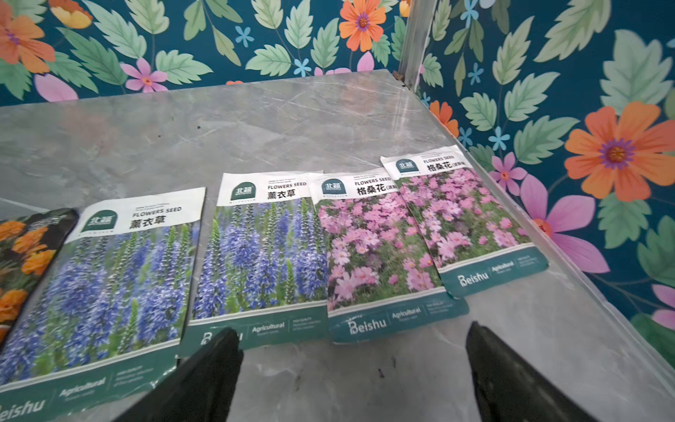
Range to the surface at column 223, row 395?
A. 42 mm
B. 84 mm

B. 84 mm

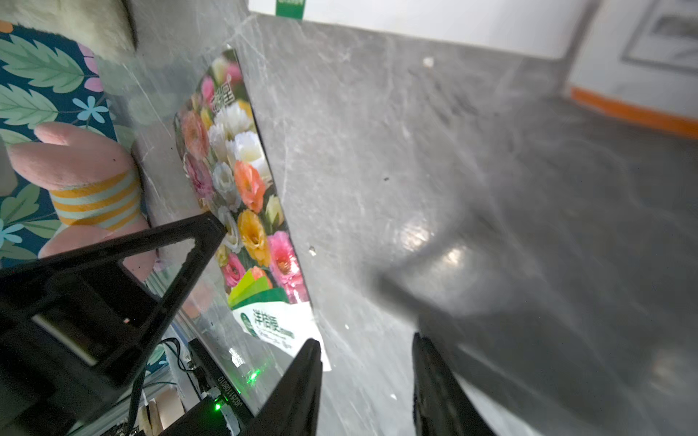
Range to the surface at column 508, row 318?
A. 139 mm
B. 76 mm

B. 76 mm

